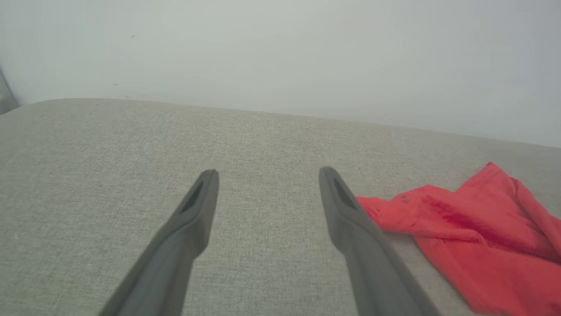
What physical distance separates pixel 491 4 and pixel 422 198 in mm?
508

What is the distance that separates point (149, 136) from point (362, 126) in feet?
1.00

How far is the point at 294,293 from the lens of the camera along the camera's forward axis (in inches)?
6.78

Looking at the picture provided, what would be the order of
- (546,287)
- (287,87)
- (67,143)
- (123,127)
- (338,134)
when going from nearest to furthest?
(546,287), (67,143), (123,127), (338,134), (287,87)

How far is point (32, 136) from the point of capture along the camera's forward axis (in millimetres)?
284

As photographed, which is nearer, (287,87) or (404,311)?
(404,311)

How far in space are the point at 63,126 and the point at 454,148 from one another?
0.53 m

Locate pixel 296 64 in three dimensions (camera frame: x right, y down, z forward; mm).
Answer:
(33, -201, 543)

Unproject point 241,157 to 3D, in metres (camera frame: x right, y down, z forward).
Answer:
(-0.044, 0.000, 0.284)

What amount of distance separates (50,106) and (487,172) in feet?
1.94

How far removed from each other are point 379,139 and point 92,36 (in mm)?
599

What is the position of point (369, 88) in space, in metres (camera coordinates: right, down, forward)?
(0.200, -0.158, 0.572)

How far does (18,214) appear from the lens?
0.642 ft

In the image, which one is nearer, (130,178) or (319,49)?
(130,178)

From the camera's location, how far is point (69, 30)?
0.51 meters

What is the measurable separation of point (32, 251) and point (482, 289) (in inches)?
12.71

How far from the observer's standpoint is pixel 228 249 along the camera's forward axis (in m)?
0.19

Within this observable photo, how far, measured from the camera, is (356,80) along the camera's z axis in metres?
0.56

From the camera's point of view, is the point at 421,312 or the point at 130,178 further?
the point at 130,178

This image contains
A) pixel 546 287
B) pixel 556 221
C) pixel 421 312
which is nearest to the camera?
pixel 421 312

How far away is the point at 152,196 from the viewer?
224 millimetres

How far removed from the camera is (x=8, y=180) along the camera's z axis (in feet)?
0.73

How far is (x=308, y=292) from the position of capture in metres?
0.17
